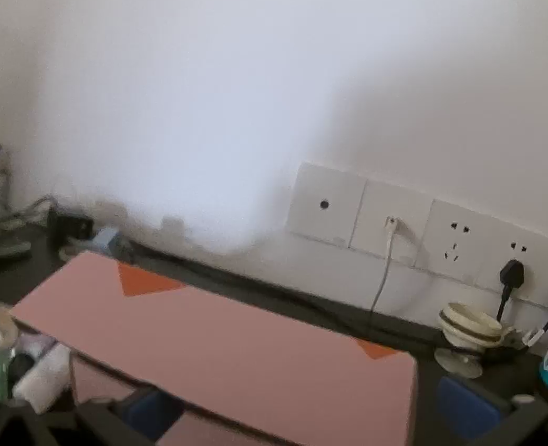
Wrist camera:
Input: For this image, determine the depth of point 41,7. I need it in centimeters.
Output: 55
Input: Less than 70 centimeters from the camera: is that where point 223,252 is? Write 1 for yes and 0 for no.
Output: 1
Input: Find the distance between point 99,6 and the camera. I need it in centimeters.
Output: 53
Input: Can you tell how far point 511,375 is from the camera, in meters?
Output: 0.36
